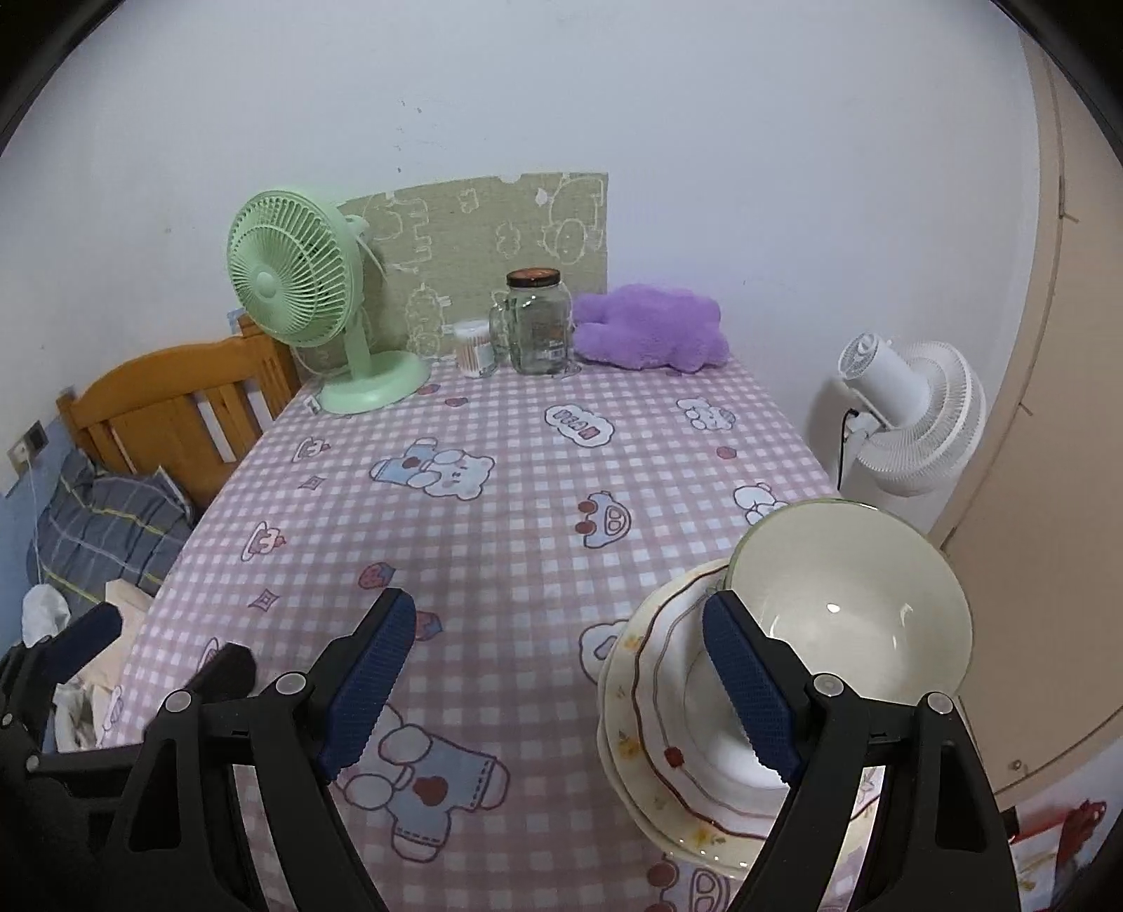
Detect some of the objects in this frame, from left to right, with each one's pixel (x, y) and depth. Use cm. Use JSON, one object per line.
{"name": "green electric fan", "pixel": [295, 262], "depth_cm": 36.0}
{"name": "glass jar", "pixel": [535, 313], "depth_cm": 53.1}
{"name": "purple plush toy", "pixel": [637, 326], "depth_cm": 56.2}
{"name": "white floral plate", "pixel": [646, 827], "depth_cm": 15.5}
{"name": "white floral plate", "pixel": [660, 786], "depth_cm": 16.4}
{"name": "white floral plate", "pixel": [693, 738], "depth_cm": 18.3}
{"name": "white bowl", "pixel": [860, 595], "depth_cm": 18.0}

